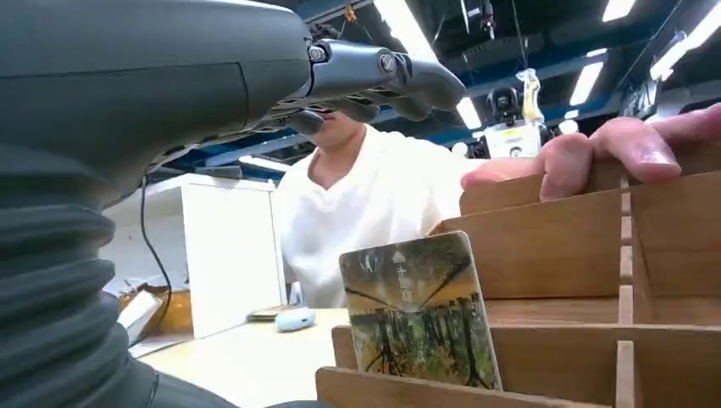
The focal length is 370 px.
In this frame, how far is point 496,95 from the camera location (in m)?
2.119
